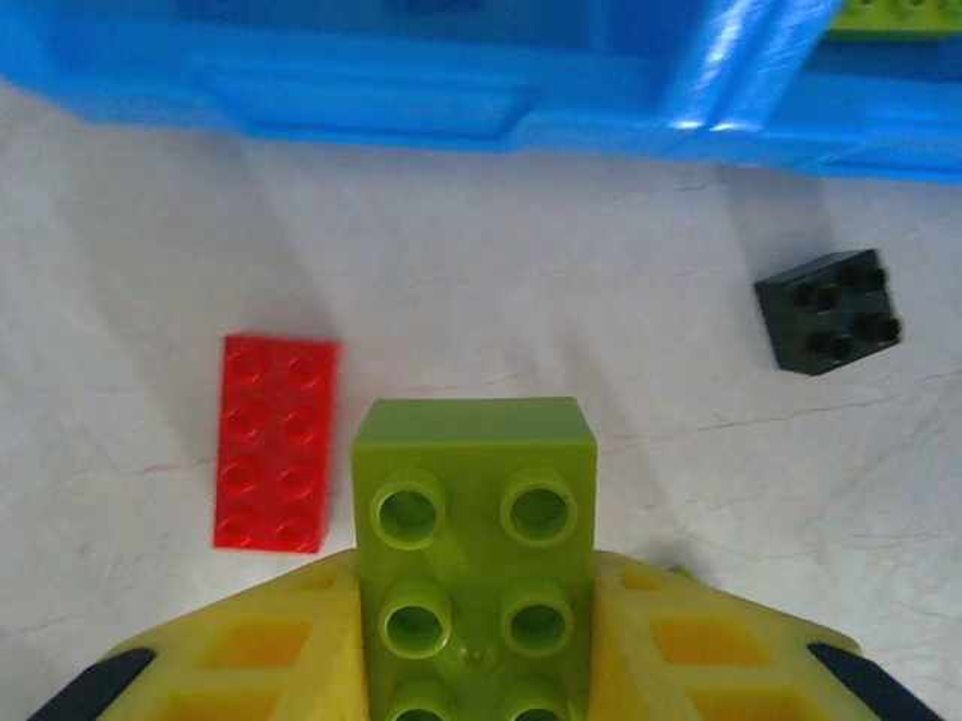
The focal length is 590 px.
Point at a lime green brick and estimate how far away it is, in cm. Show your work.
Pixel: (475, 488)
Opposite edges: (358, 559), (594, 559)
Size in the image = 594 - 358 = 236 px
True size ≈ 3.2 cm
Distance from the camera = focal length × true size / size in the image = 590 × 3.2 / 236 = 8.0 cm
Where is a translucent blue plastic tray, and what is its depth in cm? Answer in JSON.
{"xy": [737, 81], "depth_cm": 12.3}
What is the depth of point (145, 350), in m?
0.18
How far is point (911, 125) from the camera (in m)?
0.14
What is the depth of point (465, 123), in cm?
14.6
